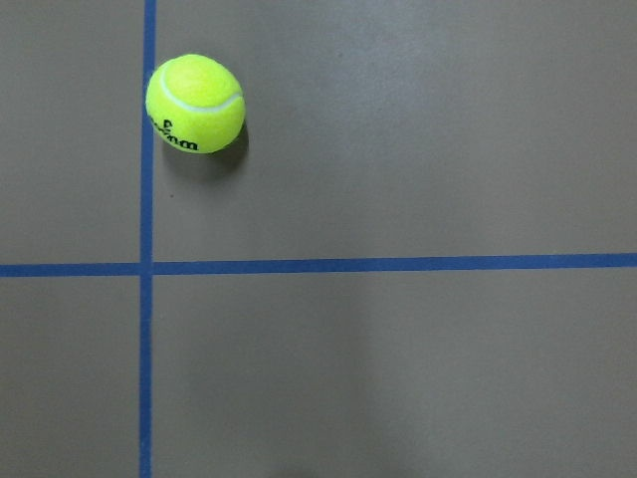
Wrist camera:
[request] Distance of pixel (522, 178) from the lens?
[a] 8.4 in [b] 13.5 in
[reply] [b]
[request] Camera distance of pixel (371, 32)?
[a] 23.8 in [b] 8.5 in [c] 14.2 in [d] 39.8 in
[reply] [c]
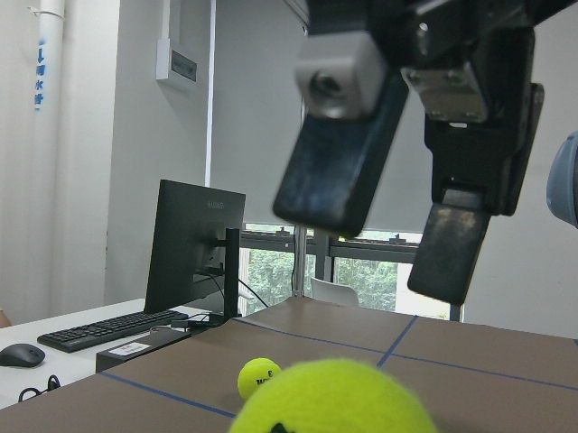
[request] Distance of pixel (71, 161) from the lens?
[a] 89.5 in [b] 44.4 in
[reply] [a]
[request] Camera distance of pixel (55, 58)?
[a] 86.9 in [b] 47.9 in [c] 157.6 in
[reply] [a]
